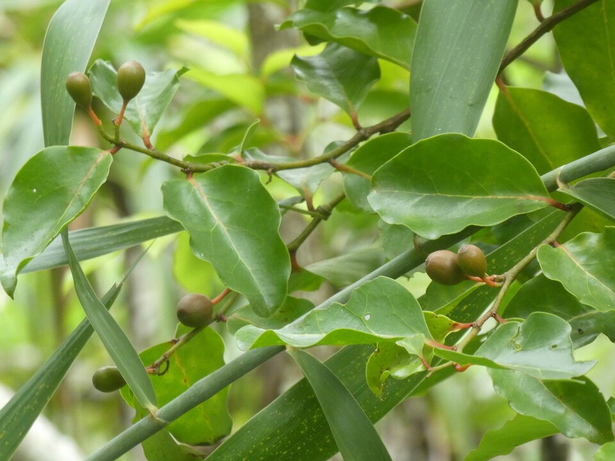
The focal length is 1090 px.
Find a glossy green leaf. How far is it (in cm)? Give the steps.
Location: (348, 319)
Edge pixels: (237, 340), (419, 308)
Apparent size = sqrt((419 - 237)**2 + (340 - 308)**2) = 185 px
True size ~ 6.2 cm
Depth = focal length * true size / apparent size = 1090 * 6.2 / 185 = 36.5 cm
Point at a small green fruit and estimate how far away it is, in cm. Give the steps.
Location: (130, 79)
Edge pixels: (126, 100), (134, 61)
Apparent size = sqrt((134 - 126)**2 + (100 - 61)**2) = 40 px
True size ~ 1.6 cm
Depth = focal length * true size / apparent size = 1090 * 1.6 / 40 = 43.6 cm
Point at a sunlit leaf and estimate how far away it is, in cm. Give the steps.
Location: (455, 185)
Edge pixels: (370, 193), (539, 180)
Apparent size = sqrt((539 - 370)**2 + (193 - 180)**2) = 169 px
True size ~ 6.2 cm
Depth = focal length * true size / apparent size = 1090 * 6.2 / 169 = 40.0 cm
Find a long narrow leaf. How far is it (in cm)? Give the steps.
Location: (111, 334)
Edge pixels: (61, 234), (152, 408)
Apparent size = sqrt((152 - 61)**2 + (408 - 234)**2) = 196 px
True size ~ 7.5 cm
Depth = focal length * true size / apparent size = 1090 * 7.5 / 196 = 41.7 cm
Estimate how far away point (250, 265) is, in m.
0.407
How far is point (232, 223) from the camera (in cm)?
41.6
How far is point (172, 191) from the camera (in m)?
0.421
